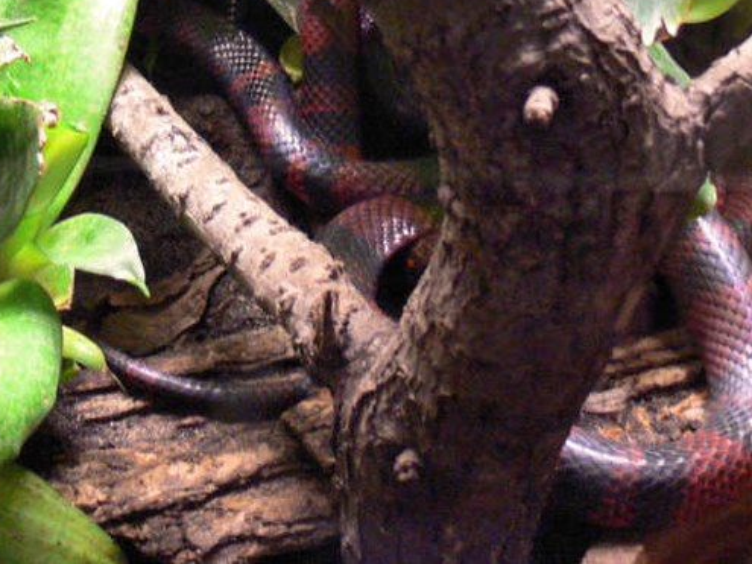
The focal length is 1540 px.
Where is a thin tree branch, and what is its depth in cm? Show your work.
Location: (246, 233)
Endpoints: (116, 93), (359, 361)
Size in the image = sqrt((359 - 116)**2 + (361 - 93)**2) = 362 px
Actual size ~ 11.9 cm
Depth = focal length * actual size / size in the image = 1540 * 11.9 / 362 = 50.6 cm
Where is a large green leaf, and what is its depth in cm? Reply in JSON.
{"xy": [78, 23], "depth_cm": 51.7}
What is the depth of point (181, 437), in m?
0.531
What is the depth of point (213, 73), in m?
0.665
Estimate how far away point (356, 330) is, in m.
0.447
